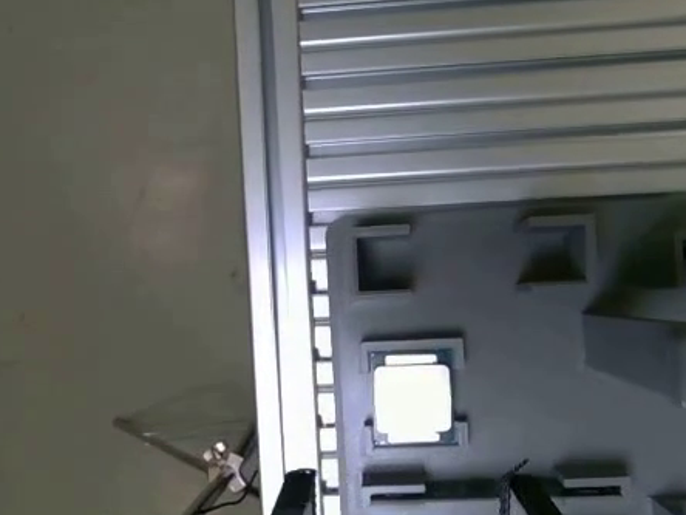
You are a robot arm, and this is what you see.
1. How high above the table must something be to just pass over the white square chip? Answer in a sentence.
Its top is 2.2 centimetres up.
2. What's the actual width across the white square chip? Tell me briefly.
Maybe 4.2 centimetres.
